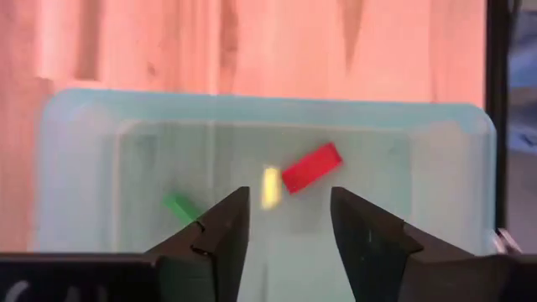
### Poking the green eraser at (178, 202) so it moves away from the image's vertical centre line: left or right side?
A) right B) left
A) right

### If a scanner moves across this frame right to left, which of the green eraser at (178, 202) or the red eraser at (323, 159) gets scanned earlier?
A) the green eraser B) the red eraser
B) the red eraser

